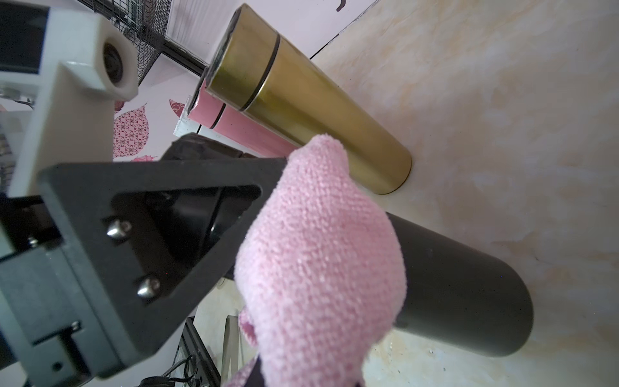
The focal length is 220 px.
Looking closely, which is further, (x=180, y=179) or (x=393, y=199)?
(x=393, y=199)

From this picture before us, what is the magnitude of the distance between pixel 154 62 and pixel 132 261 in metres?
0.774

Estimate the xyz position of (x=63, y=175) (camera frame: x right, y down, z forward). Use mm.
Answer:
(-73, -3, 67)

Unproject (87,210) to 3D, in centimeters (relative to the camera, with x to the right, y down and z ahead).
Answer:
(-6.7, 0.7, 6.8)

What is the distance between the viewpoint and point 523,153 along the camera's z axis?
0.181 m

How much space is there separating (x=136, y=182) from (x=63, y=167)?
19mm

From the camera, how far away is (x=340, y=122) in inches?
7.48

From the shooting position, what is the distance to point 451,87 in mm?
248

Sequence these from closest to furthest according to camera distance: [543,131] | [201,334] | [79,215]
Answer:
[79,215]
[543,131]
[201,334]

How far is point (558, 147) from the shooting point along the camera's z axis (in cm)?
16.6

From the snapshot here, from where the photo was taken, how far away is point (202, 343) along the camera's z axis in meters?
0.545

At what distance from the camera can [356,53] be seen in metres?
0.423

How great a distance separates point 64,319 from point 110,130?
0.258 ft

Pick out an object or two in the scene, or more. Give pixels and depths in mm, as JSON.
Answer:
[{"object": "pink cloth", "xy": [321, 261], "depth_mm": 55}, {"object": "black thermos", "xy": [469, 294], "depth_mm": 119}, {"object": "gold thermos", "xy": [318, 111], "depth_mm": 176}]

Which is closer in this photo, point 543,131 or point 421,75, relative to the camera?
point 543,131

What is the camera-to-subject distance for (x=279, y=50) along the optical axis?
0.152 metres

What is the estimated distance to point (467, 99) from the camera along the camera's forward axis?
0.230 metres

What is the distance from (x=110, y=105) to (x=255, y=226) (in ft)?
0.334
